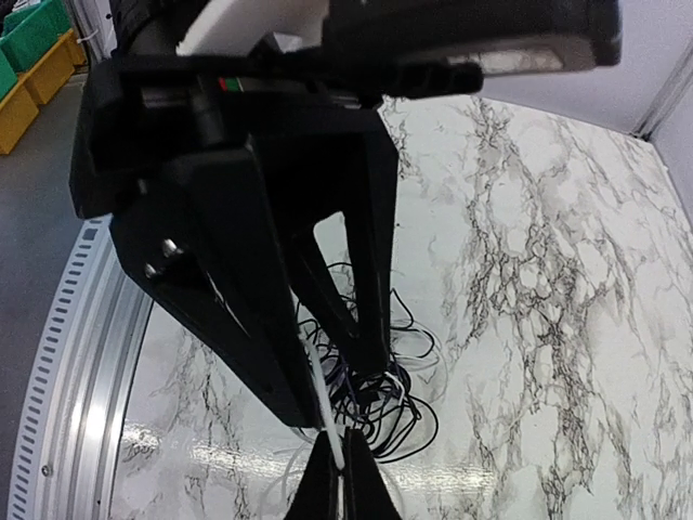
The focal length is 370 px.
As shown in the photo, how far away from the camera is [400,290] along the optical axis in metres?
0.34

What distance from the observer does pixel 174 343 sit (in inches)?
12.04

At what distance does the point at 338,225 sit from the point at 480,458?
0.25m

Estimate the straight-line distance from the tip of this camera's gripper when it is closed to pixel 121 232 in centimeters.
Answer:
8.9

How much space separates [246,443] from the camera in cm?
26.8

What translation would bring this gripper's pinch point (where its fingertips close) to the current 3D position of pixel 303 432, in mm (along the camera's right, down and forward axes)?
(-28, 88, 180)

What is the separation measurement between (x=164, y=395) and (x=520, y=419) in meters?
0.31

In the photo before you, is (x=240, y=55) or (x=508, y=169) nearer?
(x=240, y=55)

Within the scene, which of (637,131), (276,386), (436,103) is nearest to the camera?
(276,386)

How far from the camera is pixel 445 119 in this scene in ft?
1.50

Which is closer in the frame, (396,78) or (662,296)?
(396,78)

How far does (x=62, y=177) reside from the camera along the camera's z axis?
404mm

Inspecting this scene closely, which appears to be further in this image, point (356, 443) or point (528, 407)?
point (528, 407)

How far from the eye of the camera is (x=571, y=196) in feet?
1.33

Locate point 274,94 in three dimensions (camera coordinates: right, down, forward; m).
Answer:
(-0.016, -0.040, 0.086)

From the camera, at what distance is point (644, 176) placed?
43.6 cm

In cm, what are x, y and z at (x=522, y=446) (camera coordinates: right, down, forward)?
(16.0, 16.4, 26.7)

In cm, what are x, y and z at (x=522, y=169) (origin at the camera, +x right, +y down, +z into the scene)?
(23.1, -10.9, 42.0)

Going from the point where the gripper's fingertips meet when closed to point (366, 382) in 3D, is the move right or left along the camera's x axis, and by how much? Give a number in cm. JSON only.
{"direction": "right", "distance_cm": 2.2}

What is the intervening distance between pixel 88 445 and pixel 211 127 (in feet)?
1.09

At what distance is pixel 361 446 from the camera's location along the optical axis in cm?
8.2

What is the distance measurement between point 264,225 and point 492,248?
1.097ft

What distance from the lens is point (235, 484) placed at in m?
0.25

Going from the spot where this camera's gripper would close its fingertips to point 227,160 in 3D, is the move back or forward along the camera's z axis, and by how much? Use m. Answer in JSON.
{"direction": "back", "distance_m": 0.023}

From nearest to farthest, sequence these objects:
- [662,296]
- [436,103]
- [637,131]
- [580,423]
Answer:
[580,423], [662,296], [436,103], [637,131]

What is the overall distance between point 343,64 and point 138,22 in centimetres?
8.2

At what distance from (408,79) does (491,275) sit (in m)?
0.32
